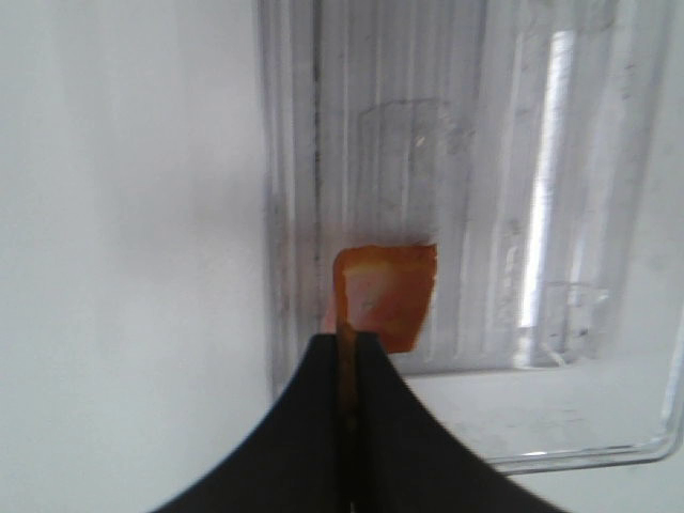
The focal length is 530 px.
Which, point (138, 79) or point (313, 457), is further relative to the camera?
point (138, 79)

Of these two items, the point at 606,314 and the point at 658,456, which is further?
the point at 658,456

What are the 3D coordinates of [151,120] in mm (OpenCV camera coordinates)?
(-62, -37, 175)

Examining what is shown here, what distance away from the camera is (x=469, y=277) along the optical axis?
0.669 feet

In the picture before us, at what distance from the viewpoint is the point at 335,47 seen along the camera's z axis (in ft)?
0.57

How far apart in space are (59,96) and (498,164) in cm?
15.0

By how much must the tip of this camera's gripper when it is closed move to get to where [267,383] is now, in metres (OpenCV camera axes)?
(-0.028, 0.027, 0.086)

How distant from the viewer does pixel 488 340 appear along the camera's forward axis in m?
0.21

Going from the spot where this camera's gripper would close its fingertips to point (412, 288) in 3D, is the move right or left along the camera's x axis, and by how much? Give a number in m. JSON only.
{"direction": "right", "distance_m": 0.027}

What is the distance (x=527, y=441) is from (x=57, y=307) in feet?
0.64

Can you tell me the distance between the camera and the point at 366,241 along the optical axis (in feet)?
0.64

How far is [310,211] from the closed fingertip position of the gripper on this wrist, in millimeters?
81

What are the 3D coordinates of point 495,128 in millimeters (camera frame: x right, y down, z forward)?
(55, -37, 189)

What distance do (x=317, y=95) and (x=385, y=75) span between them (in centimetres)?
2.4

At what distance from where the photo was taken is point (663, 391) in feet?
0.75

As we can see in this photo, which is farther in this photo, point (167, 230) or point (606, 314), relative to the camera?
point (606, 314)

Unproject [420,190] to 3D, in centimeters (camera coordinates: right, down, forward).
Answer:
(2.9, -1.5, 19.2)

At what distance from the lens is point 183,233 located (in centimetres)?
18.7

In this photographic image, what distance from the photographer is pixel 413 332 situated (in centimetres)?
20.1

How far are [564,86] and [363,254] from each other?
3.63 inches

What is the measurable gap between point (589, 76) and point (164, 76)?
0.14 metres

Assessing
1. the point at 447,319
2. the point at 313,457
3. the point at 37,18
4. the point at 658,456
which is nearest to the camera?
the point at 313,457

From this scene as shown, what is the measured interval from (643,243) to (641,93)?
0.191 feet

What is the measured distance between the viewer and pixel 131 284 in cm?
19.0

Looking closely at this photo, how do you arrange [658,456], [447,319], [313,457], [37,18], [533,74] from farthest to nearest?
[658,456] > [447,319] > [533,74] > [37,18] > [313,457]

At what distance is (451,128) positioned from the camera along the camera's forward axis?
7.36 inches

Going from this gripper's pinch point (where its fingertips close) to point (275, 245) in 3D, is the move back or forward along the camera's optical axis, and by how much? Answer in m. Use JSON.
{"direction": "forward", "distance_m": 0.071}
